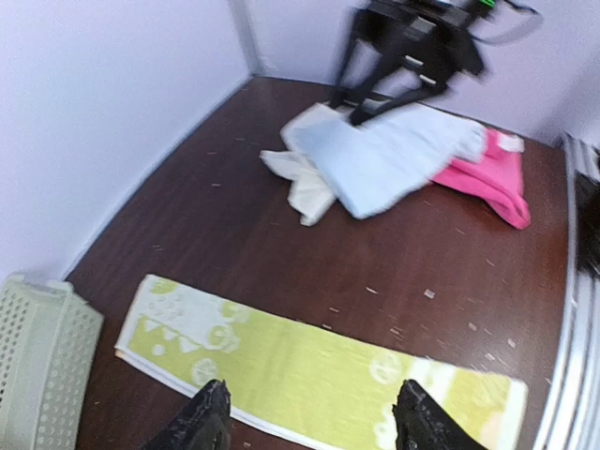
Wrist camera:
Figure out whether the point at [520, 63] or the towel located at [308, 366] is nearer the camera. towel located at [308, 366]
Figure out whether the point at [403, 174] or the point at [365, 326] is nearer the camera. point at [365, 326]
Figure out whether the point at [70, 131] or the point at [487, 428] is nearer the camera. point at [487, 428]
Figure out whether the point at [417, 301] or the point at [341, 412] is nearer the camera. point at [341, 412]
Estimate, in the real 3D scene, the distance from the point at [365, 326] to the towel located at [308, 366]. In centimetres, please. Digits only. 7.6
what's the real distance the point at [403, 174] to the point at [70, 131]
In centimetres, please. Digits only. 51.2
